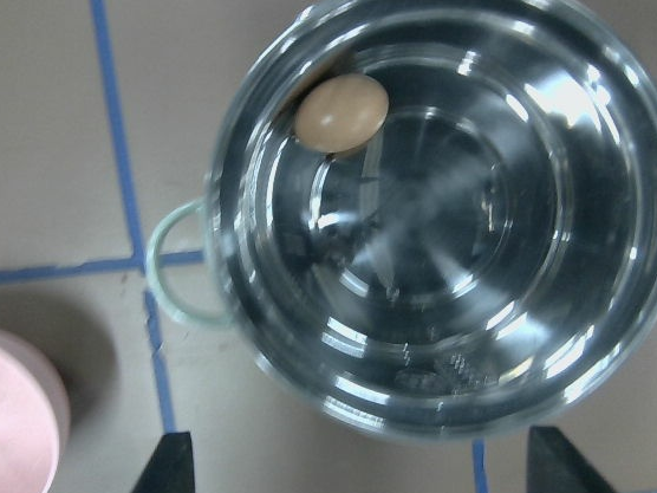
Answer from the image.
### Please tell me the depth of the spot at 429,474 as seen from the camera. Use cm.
43.4

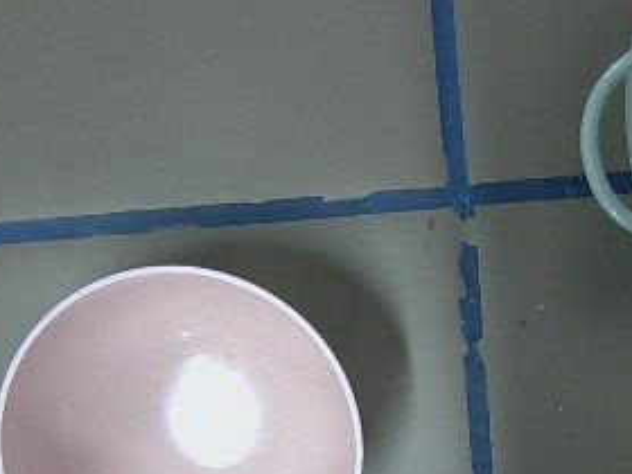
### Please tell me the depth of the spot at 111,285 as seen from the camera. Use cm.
42.2

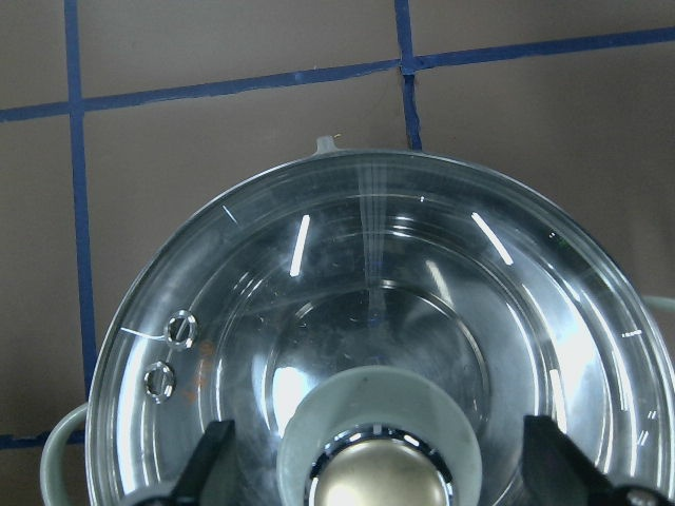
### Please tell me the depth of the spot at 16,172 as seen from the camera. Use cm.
36.0

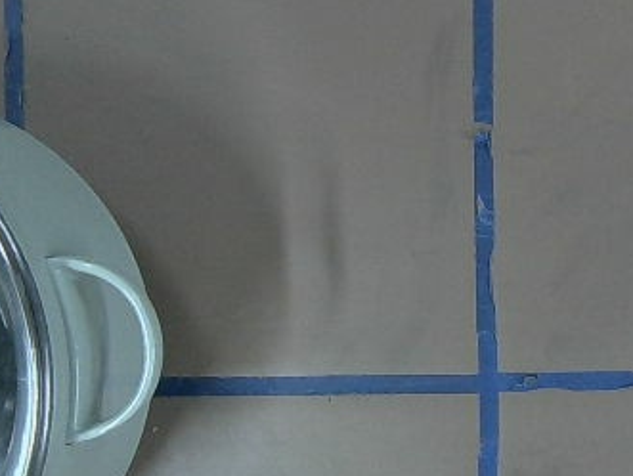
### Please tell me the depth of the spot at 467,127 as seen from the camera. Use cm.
45.4

